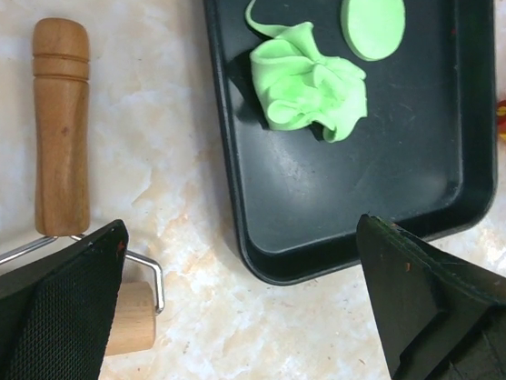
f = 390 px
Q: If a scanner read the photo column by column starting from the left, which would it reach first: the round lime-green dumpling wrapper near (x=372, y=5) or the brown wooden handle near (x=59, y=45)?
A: The brown wooden handle
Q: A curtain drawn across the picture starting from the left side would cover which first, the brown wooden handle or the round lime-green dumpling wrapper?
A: The brown wooden handle
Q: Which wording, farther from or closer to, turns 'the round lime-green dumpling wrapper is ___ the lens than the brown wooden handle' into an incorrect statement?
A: Closer to
